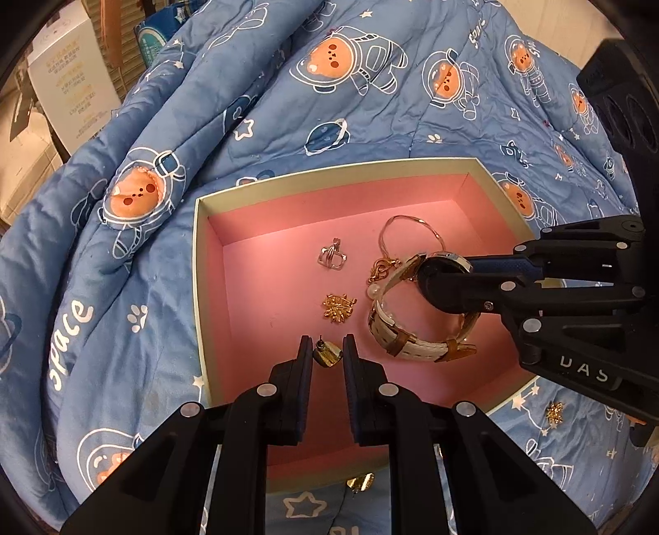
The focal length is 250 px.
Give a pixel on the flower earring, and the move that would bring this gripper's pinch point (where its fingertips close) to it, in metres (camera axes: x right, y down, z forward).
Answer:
[339,308], offset (0.006, -0.017, 0.015)

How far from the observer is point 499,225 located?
15.2 centimetres

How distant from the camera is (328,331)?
5.61 inches

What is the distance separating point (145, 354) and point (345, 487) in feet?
0.462

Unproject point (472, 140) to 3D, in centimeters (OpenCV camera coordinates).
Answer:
(17.6, -16.9, 24.2)

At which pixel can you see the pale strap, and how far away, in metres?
(416, 342), 0.108 metres

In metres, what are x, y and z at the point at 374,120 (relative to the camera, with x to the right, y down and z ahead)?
(0.046, -0.160, 0.219)

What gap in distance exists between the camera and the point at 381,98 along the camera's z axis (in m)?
0.204

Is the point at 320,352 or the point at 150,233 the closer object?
the point at 320,352

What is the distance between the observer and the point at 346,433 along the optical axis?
11.7 centimetres

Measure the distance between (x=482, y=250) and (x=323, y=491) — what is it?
19.8 cm

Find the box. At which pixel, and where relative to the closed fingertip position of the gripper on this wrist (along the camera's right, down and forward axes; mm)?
[198, 247], offset (-64, -49, -19)

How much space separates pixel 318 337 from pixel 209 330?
62 millimetres

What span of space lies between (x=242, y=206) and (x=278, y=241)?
3.7 cm

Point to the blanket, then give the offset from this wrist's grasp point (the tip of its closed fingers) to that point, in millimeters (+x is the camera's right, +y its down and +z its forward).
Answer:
(124,288), offset (-145, -26, 5)

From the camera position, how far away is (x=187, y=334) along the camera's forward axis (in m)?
0.130

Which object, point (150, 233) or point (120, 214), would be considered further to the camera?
point (150, 233)

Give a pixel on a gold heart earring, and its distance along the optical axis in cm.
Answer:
(328, 355), 12.9 cm

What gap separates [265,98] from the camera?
0.178 meters

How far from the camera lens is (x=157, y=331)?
0.422ft

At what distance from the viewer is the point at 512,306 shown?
7.6cm
